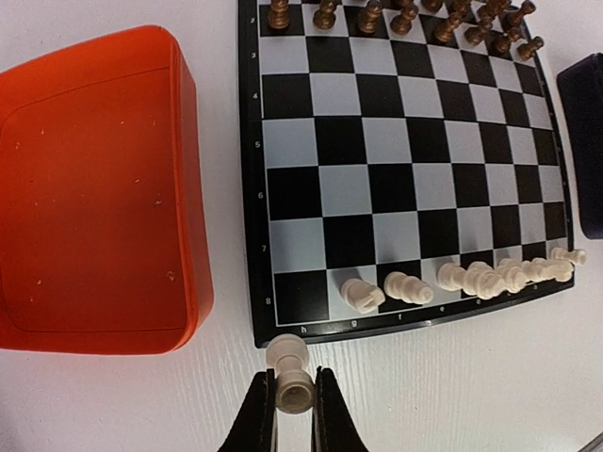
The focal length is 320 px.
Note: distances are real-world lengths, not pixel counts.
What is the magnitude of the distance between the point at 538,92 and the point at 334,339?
276 millimetres

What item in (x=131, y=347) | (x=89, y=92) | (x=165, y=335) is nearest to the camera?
(x=131, y=347)

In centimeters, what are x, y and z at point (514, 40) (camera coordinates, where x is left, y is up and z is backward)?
(-18.7, 15.2, -19.5)

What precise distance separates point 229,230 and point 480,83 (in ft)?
0.728

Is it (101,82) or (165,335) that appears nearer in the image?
(165,335)

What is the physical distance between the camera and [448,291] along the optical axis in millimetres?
198

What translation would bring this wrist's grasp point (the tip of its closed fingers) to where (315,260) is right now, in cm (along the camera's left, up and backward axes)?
(-1.4, 2.9, -9.9)

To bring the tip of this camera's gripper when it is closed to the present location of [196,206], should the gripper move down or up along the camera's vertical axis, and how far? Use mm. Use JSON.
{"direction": "up", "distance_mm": 61}

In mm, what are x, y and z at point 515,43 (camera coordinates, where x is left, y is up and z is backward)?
(-209, 166, -218)

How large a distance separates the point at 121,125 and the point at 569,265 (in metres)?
0.337

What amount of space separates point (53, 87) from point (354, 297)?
10.21 inches

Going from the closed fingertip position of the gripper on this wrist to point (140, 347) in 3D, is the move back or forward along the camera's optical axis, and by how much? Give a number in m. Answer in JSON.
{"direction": "forward", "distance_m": 0.058}

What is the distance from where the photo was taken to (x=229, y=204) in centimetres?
20.5

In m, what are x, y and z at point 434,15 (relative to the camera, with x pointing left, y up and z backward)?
(-0.118, 0.170, -0.211)

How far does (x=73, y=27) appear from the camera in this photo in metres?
0.203

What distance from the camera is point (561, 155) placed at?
0.706ft

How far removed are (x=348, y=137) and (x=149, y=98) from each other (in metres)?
0.141

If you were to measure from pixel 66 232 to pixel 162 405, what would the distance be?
0.470 ft

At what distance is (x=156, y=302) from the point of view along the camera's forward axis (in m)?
0.196

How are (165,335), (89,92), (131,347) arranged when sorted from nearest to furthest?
(131,347), (165,335), (89,92)

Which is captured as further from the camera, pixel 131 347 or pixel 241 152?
pixel 241 152

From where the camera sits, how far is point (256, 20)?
0.651 feet

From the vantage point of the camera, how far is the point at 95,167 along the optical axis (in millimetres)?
197

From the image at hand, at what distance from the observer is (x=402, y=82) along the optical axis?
203 mm

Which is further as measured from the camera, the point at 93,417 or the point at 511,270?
the point at 93,417

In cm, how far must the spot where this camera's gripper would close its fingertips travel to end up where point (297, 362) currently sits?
1.0

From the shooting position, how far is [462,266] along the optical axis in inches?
7.86
